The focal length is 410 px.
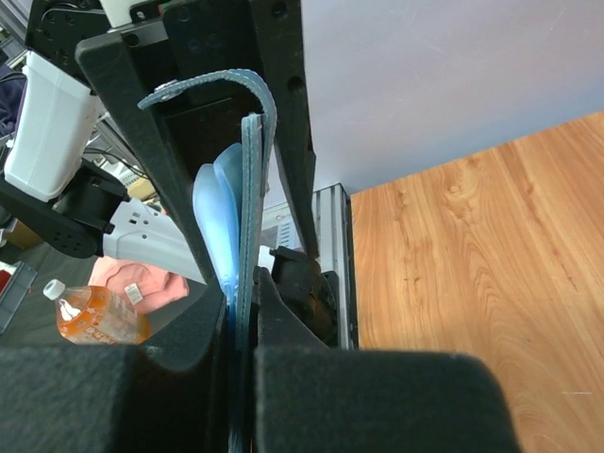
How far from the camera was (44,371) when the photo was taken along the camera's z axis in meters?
0.031

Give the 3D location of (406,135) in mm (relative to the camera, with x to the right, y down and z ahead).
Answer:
(173, -153, 701)

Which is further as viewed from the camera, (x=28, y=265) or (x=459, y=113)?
(x=28, y=265)

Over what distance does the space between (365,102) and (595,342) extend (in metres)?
0.434

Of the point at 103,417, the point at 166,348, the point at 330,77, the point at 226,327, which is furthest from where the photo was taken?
the point at 330,77

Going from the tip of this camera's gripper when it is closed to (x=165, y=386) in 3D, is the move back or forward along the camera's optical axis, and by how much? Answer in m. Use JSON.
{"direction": "back", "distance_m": 0.104}

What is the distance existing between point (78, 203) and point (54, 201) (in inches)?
0.99

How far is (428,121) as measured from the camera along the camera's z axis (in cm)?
68.2

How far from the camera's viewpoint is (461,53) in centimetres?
60.2

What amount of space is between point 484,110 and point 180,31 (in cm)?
60.0

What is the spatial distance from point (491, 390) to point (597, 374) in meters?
0.477

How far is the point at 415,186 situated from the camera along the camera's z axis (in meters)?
0.688

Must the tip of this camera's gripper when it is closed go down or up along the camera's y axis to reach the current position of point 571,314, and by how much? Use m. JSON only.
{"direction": "down", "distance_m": 0.075}

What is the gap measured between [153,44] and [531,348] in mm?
462

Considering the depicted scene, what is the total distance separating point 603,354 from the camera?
419 millimetres

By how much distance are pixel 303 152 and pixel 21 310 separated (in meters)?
3.539

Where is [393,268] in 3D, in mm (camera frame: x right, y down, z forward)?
(129, 60, 601)

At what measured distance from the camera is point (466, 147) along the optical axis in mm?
712

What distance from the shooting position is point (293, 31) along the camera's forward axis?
177mm

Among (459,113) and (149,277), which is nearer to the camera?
(459,113)

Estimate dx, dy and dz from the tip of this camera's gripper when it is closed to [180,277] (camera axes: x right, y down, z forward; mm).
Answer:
(-206, 77, 592)

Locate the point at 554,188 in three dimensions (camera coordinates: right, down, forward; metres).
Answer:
(0.332, -0.051, 0.567)

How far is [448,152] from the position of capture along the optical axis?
720mm

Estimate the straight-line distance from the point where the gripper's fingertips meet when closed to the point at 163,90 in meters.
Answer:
0.098

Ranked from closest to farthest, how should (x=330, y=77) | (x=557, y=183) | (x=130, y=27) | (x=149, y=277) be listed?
(x=130, y=27)
(x=557, y=183)
(x=330, y=77)
(x=149, y=277)

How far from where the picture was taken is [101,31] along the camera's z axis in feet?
0.800

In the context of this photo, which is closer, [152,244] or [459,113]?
[152,244]
